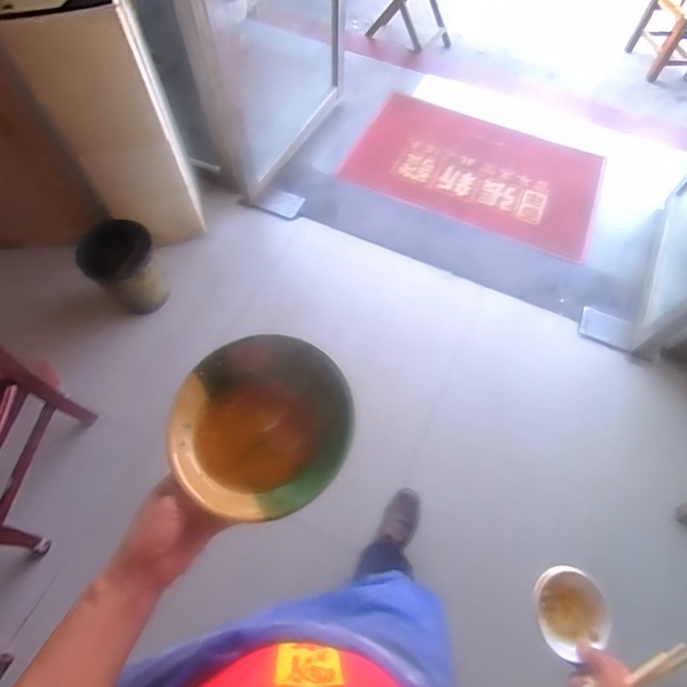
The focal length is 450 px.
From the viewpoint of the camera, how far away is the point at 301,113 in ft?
7.591

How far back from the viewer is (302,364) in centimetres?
53.4

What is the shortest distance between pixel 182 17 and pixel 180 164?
1.508ft

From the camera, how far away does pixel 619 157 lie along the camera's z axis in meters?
2.235

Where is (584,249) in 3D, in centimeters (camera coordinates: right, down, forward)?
(105.0, -41.4, 192.7)

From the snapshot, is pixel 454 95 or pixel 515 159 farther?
pixel 454 95

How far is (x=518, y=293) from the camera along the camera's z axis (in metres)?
1.870

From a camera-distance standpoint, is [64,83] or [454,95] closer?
[64,83]

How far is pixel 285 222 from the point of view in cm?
198.9

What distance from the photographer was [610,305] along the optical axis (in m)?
1.708

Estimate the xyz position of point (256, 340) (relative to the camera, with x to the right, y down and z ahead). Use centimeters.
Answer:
(-10.5, -0.4, 53.9)

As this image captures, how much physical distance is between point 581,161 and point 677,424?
1248mm

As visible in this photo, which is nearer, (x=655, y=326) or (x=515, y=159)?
(x=655, y=326)

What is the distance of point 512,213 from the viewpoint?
80.75 inches

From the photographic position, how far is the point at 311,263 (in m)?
1.838

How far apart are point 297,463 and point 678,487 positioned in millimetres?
1563

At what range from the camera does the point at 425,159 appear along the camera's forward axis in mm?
2160

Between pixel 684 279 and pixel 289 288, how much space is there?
1.547m

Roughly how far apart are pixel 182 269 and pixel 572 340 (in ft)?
5.018

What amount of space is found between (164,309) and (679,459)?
188.8 centimetres

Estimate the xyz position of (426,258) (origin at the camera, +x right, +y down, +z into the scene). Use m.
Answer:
(0.371, -0.385, 1.993)

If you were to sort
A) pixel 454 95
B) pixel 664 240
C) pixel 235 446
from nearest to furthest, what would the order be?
pixel 235 446
pixel 664 240
pixel 454 95

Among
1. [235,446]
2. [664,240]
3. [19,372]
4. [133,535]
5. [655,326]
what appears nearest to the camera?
[133,535]
